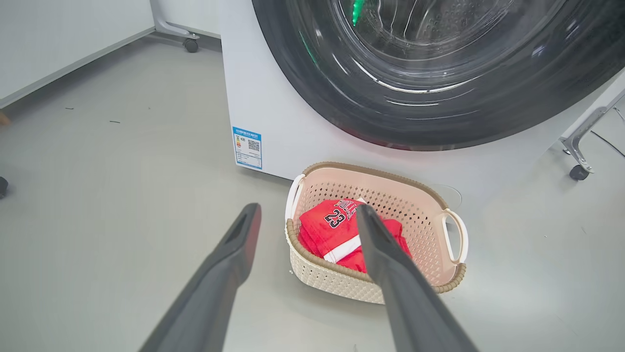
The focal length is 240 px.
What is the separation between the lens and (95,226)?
0.417 meters

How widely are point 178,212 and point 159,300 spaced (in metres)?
0.169

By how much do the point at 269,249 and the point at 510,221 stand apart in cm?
62.5

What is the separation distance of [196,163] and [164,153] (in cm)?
8.1

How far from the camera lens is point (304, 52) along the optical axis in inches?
14.11

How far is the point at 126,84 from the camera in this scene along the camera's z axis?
28.32 inches

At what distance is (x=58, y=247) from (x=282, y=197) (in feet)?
1.341

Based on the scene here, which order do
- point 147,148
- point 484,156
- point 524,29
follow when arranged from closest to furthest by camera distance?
point 524,29 → point 484,156 → point 147,148

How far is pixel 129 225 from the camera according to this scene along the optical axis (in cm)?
43.4

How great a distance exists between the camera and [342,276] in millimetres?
342

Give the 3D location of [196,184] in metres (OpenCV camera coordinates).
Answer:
(-0.264, -0.004, 0.530)

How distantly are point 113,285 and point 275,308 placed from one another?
10.25 inches

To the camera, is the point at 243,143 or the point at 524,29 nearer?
the point at 524,29

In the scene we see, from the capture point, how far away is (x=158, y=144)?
582 mm

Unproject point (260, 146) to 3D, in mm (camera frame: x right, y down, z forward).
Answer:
(-116, -86, 524)

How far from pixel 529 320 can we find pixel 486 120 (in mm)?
435

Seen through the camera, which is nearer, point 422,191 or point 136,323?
point 136,323

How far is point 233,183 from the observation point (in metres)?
0.555

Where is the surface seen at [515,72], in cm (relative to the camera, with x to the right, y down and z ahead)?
(27.1, -15.3, 31.1)

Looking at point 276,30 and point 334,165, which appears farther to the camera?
point 334,165

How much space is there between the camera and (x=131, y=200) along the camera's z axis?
468mm

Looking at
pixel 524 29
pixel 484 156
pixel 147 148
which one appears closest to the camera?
pixel 524 29

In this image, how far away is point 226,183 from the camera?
0.551 meters
